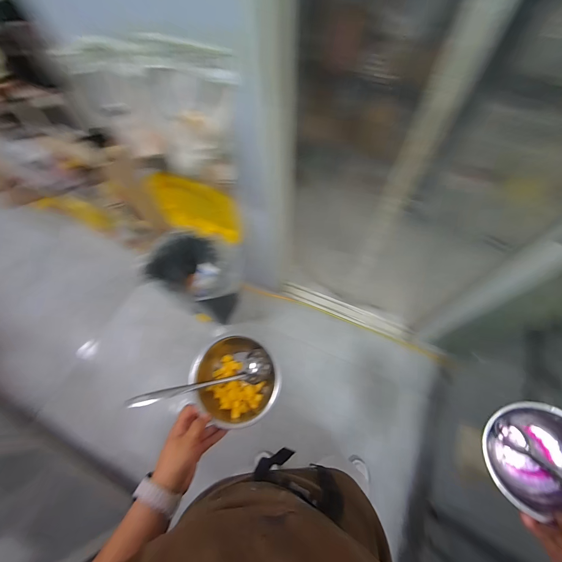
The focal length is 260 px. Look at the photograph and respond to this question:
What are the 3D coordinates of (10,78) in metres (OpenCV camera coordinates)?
(-0.979, -0.734, 0.955)

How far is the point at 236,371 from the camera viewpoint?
0.53 metres

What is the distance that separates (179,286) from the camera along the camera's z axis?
139.4 centimetres

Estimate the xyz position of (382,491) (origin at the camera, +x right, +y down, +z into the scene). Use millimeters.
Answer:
(429, 888, 1115)

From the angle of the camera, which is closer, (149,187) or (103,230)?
(149,187)

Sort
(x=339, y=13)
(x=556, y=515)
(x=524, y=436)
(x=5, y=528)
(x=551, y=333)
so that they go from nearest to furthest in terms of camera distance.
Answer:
(x=556, y=515)
(x=524, y=436)
(x=551, y=333)
(x=5, y=528)
(x=339, y=13)

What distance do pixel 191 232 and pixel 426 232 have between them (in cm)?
101.1

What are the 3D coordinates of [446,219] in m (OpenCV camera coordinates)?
(0.595, -0.222, 0.948)

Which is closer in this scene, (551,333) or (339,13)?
(551,333)

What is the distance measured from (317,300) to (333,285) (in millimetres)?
168

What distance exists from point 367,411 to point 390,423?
0.11 metres

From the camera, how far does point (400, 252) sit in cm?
109.6

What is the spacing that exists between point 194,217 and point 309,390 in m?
0.96

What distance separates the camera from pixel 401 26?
1040mm

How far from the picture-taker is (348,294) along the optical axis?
134.9 cm

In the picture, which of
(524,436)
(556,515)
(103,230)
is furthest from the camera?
(103,230)

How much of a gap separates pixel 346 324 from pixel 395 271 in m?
0.36

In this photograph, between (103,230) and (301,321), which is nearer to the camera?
(301,321)

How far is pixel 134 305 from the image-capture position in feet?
4.43

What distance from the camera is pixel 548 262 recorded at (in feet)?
2.19

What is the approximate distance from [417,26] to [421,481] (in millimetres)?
1758

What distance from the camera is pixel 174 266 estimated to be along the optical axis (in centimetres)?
132.8

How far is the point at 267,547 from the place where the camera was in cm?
23.0
